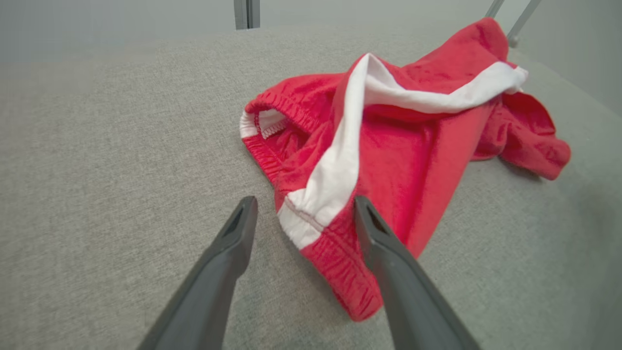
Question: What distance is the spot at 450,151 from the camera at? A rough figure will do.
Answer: 148 millimetres

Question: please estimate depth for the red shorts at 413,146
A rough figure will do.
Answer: 158 millimetres

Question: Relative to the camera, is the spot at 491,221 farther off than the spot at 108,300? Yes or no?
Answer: yes

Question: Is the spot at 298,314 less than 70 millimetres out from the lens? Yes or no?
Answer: no

